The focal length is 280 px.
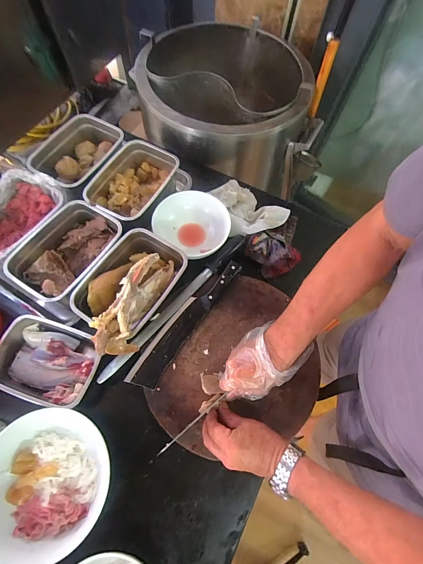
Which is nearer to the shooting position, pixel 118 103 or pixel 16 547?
pixel 16 547

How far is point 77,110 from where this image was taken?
162.9 centimetres

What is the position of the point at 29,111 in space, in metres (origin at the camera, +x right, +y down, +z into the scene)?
(-0.970, -0.908, 1.483)

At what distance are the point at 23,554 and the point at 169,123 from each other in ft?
2.81

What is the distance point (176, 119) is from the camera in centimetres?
69.4

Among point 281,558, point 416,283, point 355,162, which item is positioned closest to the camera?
point 416,283

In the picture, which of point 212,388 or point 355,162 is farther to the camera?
point 355,162

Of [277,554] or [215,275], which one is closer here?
[215,275]

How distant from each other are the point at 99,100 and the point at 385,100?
5.380 ft

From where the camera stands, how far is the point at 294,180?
0.94 metres

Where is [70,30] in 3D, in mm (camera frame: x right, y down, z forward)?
(-707, -1261, 1400)

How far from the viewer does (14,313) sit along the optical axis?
0.58m

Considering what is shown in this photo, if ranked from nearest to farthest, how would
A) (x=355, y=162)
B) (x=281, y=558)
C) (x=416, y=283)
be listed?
1. (x=416, y=283)
2. (x=281, y=558)
3. (x=355, y=162)

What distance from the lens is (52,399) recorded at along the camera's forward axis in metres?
0.48

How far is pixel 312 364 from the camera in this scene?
0.50 meters

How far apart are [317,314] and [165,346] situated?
28.4cm

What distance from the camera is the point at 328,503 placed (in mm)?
336

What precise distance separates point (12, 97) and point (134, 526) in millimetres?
1834

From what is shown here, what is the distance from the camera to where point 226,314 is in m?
0.56

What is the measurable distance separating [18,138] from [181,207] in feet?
4.94

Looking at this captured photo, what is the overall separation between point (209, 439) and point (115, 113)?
1906mm

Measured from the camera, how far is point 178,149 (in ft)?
2.51

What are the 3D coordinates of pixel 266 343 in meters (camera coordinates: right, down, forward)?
(0.084, 0.094, 0.428)
